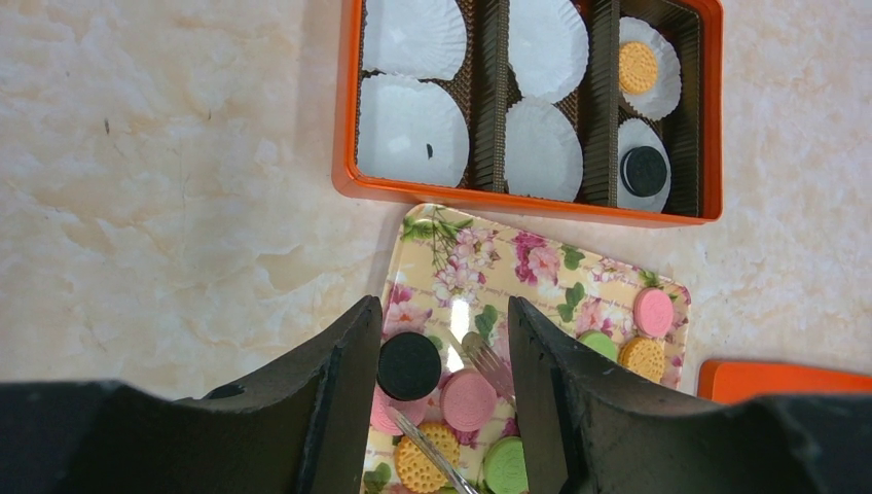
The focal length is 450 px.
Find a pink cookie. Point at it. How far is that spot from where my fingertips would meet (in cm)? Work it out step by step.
Where the fingertips would meet: pixel (443, 305), depth: about 14.9 cm
Pink cookie: pixel (467, 393), depth: about 33.3 cm
Forward = object depth - fingertip depth = 33.3 - 14.9 = 18.4 cm
Right of the fingertips: about 1.8 cm
Down from the fingertips: about 9.0 cm
Straight-line distance = sqrt(forward^2 + right^2 + down^2) = sqrt(18.4^2 + 1.8^2 + 9.0^2) = 20.6 cm
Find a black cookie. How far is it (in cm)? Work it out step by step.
Location: (409, 362)
Edge pixels: (405, 401), (414, 333)
Size in the image = sqrt((414 - 405)^2 + (401 - 333)^2) = 69 px
True size: about 4.7 cm
Depth = focal length * true size / size in the image = 450 * 4.7 / 69 = 30.7 cm
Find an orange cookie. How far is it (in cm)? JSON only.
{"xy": [412, 473], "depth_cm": 31.3}
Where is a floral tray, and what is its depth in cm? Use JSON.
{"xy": [467, 261], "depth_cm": 34.5}
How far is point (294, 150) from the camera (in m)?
0.303
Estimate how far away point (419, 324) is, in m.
0.329
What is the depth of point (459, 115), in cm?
33.8
